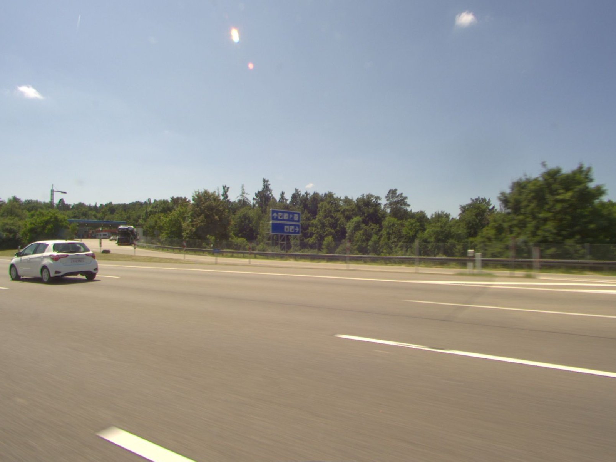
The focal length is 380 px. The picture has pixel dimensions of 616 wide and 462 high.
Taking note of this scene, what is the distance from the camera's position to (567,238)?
78.3 ft

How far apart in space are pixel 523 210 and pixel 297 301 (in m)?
22.3

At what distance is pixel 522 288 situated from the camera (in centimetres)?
1109

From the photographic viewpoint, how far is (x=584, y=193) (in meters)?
23.3

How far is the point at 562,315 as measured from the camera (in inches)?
286

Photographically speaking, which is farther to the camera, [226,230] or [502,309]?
[226,230]

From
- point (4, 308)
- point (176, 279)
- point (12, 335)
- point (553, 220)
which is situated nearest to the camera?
point (12, 335)

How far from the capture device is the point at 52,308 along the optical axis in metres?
8.37

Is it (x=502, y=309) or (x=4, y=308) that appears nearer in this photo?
(x=502, y=309)

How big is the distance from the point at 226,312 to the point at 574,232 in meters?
24.5

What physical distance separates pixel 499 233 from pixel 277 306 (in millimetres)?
23541

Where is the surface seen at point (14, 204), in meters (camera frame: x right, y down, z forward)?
(-47.34, -4.13, 61.83)

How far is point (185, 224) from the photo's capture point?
187 ft

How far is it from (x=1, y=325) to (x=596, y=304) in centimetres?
1225

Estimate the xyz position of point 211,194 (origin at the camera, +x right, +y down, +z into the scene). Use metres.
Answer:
(-14.49, -5.20, 56.89)

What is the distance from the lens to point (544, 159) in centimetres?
2537

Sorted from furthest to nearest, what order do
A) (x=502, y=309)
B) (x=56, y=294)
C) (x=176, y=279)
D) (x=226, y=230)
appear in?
(x=226, y=230) > (x=176, y=279) > (x=56, y=294) > (x=502, y=309)

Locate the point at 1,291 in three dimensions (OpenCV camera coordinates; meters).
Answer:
(-9.07, 1.73, 11.29)

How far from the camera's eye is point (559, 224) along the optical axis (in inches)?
1060

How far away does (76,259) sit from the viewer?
1270 centimetres

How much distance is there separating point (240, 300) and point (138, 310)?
235 centimetres

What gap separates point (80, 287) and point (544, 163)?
2734cm

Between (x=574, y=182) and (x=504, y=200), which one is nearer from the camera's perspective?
(x=574, y=182)
